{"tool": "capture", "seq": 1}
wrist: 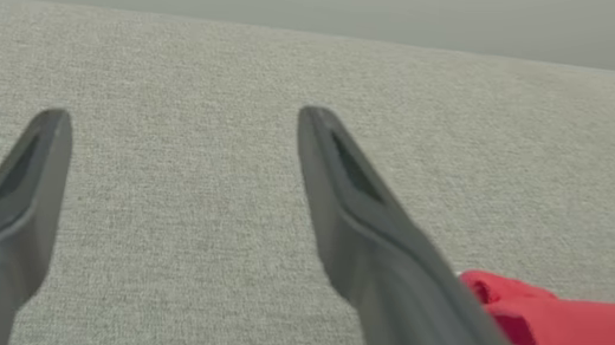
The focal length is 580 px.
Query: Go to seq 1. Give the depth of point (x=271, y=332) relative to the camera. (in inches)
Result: 9.5 in
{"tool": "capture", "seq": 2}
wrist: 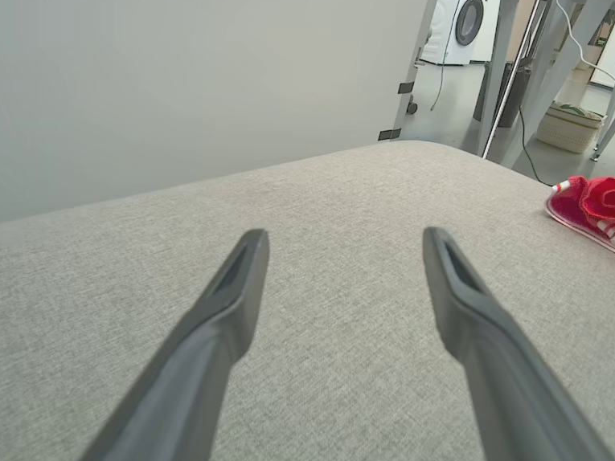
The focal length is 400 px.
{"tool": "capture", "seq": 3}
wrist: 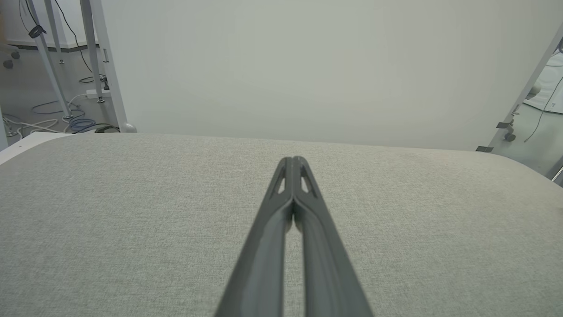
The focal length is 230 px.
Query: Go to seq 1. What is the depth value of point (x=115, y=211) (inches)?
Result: 10.2 in
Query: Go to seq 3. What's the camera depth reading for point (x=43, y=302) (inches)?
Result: 7.1 in
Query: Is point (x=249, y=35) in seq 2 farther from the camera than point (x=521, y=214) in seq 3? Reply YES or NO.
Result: YES
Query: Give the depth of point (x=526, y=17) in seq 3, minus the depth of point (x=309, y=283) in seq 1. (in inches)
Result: 10.1 in
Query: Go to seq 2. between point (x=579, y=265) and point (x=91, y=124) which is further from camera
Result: point (x=91, y=124)
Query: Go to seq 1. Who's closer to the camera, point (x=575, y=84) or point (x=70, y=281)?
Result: point (x=70, y=281)
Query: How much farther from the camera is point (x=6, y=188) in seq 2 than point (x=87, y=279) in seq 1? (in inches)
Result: 8.3 in
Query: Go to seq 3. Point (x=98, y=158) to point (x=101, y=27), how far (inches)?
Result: 16.4 in
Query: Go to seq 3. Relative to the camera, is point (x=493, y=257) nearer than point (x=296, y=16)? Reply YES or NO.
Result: YES
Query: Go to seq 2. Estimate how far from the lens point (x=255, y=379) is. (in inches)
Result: 6.8 in
